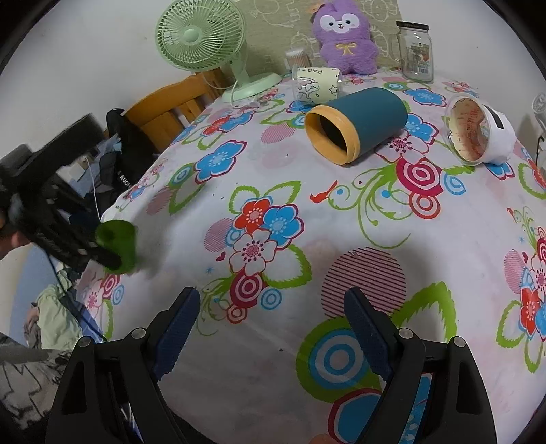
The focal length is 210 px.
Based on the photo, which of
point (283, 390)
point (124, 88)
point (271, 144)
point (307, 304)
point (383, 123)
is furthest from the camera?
point (124, 88)

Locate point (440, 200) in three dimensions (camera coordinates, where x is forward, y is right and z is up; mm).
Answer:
(134, 143, 29)

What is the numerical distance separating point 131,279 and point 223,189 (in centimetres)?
15.7

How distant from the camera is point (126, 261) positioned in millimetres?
189

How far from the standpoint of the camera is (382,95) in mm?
162

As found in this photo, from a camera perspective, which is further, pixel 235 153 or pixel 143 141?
pixel 143 141

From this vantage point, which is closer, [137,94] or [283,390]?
[283,390]

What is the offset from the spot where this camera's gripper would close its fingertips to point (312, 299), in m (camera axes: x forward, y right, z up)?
(0.004, 0.026, -0.007)

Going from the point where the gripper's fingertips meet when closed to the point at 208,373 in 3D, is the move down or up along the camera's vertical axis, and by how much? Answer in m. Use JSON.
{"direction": "down", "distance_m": 0.064}

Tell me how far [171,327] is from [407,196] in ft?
0.613

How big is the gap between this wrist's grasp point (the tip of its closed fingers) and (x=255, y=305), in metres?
0.024

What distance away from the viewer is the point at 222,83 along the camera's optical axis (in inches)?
21.10

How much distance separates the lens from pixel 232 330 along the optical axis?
0.452ft

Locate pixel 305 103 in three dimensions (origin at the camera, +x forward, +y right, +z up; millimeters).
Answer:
(282, 54, 204)

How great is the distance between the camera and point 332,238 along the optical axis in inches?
6.03

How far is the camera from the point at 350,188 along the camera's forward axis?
17.3cm

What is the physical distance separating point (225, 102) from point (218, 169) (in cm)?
32.8

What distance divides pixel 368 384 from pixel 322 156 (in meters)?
0.208

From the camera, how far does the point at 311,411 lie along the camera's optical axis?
0.090 meters

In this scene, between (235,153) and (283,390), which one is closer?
(283,390)

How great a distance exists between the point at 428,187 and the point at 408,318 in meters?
0.116

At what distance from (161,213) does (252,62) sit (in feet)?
1.780

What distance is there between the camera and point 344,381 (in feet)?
0.314

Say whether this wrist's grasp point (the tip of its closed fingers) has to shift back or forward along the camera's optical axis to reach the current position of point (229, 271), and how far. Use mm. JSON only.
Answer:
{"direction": "forward", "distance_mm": 39}

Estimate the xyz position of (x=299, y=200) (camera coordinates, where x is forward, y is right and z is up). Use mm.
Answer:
(185, 25, 30)

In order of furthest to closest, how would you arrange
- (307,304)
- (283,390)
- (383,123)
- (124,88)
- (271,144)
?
1. (124,88)
2. (271,144)
3. (383,123)
4. (307,304)
5. (283,390)

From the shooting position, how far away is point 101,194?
30.88 inches
